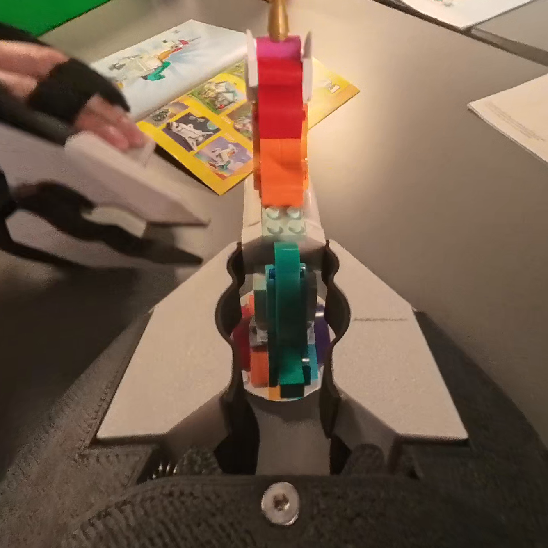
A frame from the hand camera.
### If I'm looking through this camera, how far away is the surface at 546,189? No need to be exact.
0.22 metres or so.

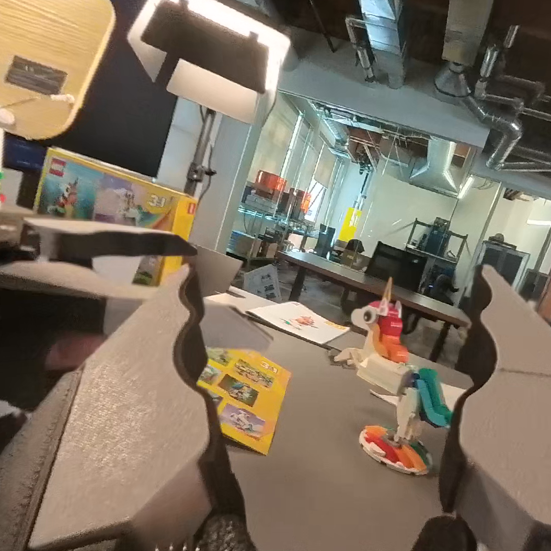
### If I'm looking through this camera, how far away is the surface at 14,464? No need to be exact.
0.08 metres or so.

